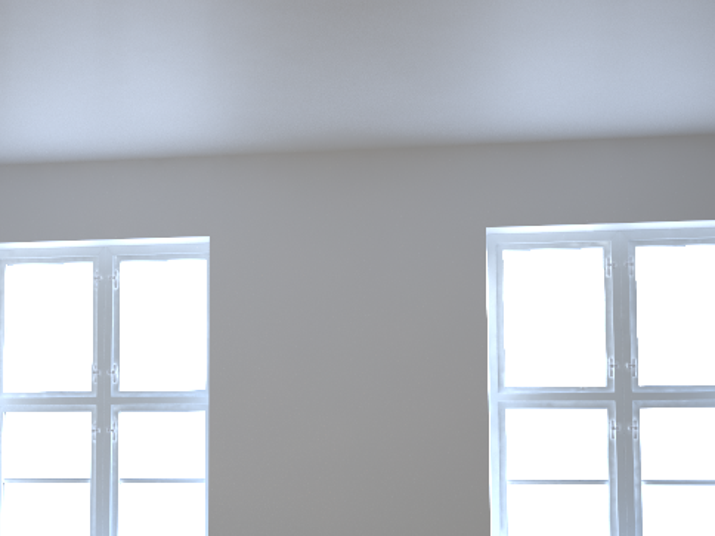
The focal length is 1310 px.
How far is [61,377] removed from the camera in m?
6.53

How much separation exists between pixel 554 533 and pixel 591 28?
260cm

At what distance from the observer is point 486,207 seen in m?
6.12

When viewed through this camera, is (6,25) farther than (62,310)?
No

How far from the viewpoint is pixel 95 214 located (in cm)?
636

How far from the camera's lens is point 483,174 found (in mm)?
6146

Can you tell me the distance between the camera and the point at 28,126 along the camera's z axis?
569cm

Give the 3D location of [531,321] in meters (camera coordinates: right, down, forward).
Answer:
(0.82, 0.25, 6.28)

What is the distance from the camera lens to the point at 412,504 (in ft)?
19.6

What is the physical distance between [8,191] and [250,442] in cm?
175

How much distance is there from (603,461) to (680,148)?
4.84 ft

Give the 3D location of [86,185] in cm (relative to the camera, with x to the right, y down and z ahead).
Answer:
(-133, -41, 639)

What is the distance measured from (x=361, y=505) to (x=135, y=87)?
2.19m

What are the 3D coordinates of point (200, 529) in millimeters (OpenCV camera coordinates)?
(-771, 1281, 6334)

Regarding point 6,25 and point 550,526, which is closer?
point 6,25

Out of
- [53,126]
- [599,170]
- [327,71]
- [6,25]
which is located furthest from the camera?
[599,170]

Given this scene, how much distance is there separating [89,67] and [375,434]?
221cm

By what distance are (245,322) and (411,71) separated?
1730 millimetres

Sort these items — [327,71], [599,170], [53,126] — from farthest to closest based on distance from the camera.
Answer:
1. [599,170]
2. [53,126]
3. [327,71]

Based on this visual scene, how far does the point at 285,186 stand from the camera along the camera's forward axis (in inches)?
246

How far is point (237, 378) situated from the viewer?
242 inches

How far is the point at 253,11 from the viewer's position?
14.0 feet

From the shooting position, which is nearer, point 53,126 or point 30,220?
point 53,126
